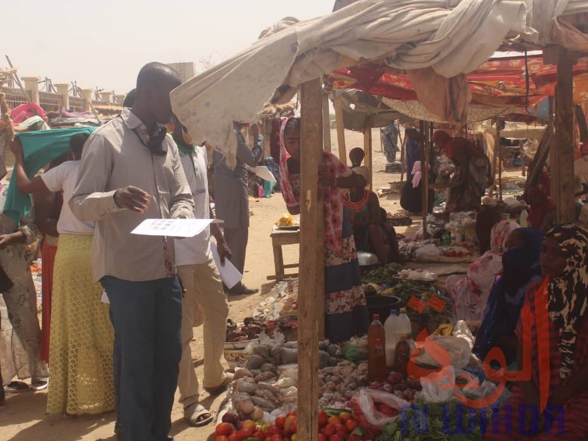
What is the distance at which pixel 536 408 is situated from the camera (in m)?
3.30

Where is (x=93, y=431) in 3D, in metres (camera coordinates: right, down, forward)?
(-1.40, 1.47, 4.29)

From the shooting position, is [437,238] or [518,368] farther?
[437,238]

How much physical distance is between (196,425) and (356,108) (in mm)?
7351

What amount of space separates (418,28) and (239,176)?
496cm

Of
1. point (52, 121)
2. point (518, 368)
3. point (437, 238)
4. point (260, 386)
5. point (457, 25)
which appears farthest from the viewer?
point (437, 238)

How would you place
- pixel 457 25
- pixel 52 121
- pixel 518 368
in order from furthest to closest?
pixel 52 121, pixel 518 368, pixel 457 25

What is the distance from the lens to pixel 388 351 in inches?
171

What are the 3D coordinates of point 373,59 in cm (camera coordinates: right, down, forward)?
(40, -80, 306)

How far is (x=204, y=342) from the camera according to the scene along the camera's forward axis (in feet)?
15.4

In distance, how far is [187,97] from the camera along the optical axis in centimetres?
307

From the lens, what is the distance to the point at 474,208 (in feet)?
32.7

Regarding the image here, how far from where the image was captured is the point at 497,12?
9.76 feet

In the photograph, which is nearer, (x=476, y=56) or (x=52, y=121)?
(x=476, y=56)

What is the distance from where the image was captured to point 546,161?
10.6m

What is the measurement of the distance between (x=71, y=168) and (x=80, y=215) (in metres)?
1.48

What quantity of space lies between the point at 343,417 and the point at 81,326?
79.4 inches

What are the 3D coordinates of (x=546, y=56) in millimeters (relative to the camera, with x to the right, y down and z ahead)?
(1563, -1020, 3805)

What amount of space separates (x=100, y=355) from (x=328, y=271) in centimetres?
186

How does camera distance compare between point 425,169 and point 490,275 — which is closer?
point 490,275

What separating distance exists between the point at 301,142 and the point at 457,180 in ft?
24.0

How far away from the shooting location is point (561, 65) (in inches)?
162

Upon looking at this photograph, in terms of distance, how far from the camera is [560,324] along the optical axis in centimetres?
331
